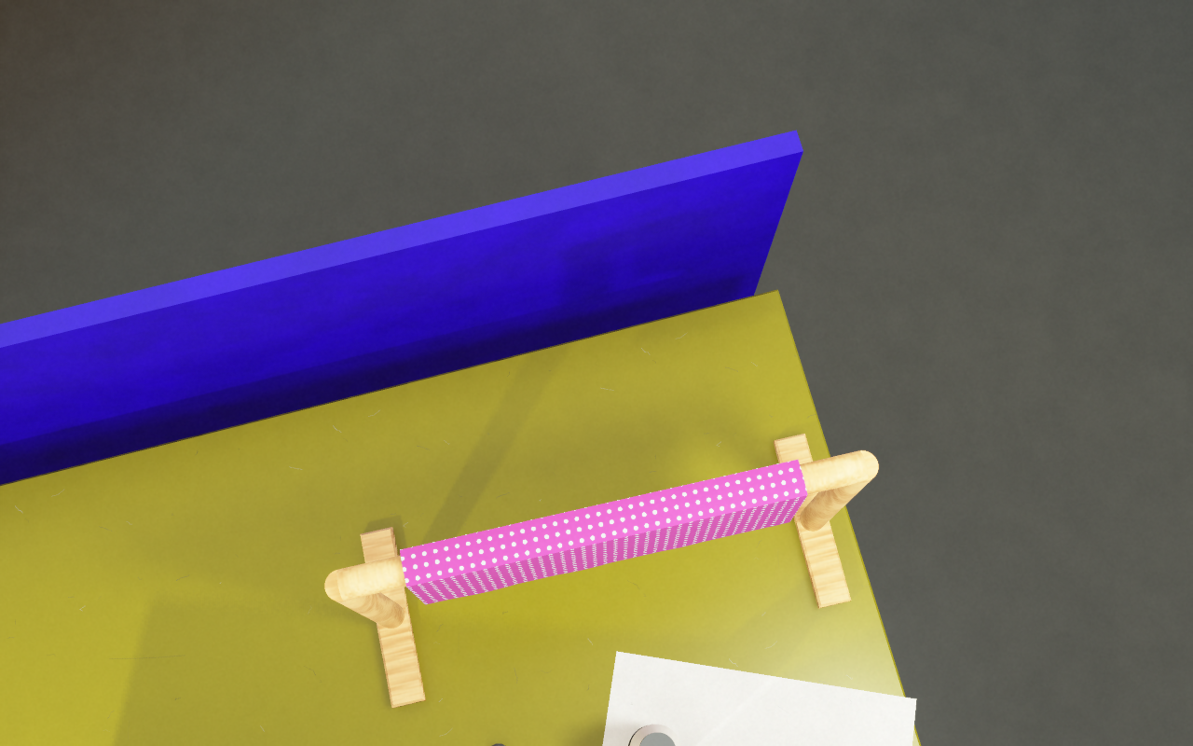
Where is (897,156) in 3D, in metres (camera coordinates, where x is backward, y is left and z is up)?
(-2.234, -0.501, 0.361)

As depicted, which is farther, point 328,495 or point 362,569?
point 328,495

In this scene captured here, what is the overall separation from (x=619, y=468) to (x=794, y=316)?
3.152ft

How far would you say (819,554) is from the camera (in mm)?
1231

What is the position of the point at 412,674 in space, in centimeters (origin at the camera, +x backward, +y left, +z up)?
(-120.4, 16.5, -27.1)

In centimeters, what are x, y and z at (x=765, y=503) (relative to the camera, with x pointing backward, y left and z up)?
(-98.2, -12.4, -9.5)

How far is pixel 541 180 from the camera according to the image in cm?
222.5

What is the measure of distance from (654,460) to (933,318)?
3.381 feet

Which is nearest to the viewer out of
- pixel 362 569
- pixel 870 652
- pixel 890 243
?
pixel 362 569

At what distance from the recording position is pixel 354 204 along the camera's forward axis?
2214mm

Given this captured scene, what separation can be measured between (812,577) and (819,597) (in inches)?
0.74

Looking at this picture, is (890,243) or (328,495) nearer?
(328,495)

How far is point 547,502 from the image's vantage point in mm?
1257

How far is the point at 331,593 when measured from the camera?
3.208ft

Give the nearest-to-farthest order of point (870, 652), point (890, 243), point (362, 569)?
point (362, 569) → point (870, 652) → point (890, 243)

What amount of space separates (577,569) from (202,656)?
391mm

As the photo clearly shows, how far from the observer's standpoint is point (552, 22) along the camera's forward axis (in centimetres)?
230.2

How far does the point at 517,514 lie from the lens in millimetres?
1254

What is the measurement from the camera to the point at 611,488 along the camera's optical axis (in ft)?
4.13

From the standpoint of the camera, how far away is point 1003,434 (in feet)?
6.92

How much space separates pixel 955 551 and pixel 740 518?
3.760ft

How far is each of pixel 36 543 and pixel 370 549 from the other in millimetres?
314

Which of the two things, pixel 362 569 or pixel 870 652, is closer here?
pixel 362 569
